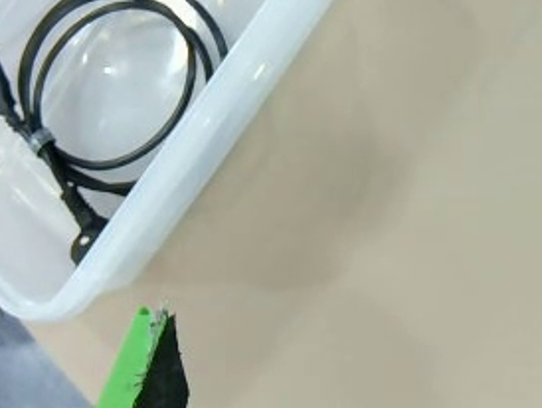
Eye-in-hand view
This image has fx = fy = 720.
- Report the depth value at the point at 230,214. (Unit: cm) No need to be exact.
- 50 cm from the camera.
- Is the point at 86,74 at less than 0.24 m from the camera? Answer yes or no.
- No
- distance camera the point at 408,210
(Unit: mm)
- Somewhere near 464 mm.
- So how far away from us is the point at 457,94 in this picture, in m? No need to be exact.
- It's 0.46 m away.
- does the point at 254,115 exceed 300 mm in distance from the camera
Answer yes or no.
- Yes
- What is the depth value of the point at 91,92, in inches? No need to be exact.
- Estimated at 21 in.
